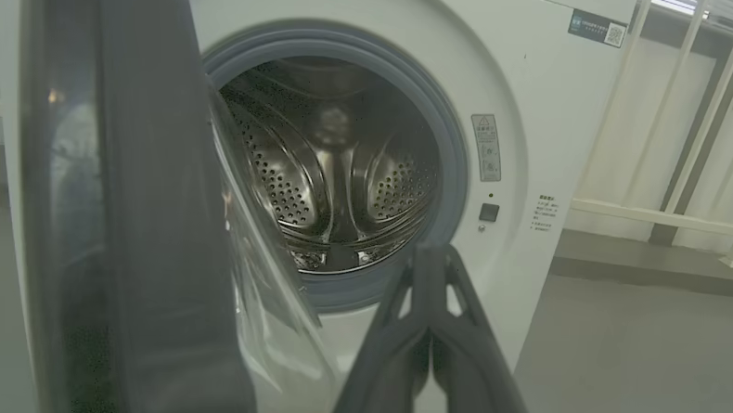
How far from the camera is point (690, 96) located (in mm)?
1248

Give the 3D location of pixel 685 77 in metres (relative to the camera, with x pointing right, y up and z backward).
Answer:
(0.951, 0.384, -1.225)

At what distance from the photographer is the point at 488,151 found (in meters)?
0.49

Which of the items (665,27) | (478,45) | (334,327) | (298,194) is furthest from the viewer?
(665,27)

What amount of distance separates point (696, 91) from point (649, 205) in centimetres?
39.9

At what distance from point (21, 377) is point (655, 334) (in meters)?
1.33

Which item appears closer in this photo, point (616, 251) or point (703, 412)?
point (703, 412)

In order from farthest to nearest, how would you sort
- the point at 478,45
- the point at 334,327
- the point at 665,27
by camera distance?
the point at 665,27
the point at 334,327
the point at 478,45

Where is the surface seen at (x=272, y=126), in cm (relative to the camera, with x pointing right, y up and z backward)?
(-14.6, 12.6, -75.3)

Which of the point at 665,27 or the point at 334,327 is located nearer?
the point at 334,327

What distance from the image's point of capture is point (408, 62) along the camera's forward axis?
44.9cm

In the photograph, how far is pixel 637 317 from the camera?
3.946 feet

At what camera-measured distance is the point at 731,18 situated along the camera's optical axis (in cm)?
108.5

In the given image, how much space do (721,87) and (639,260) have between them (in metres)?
0.59

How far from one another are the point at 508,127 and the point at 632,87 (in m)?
1.09

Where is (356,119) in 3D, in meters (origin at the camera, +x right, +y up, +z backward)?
(-0.015, 0.143, -0.765)

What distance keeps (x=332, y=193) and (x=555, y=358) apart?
2.051ft

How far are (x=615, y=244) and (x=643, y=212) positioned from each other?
205 mm

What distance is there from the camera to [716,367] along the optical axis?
1033 millimetres

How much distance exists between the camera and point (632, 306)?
4.096 feet

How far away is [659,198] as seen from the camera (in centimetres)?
142.3

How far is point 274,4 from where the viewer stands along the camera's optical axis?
1.385 feet

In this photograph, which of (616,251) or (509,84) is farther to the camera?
(616,251)
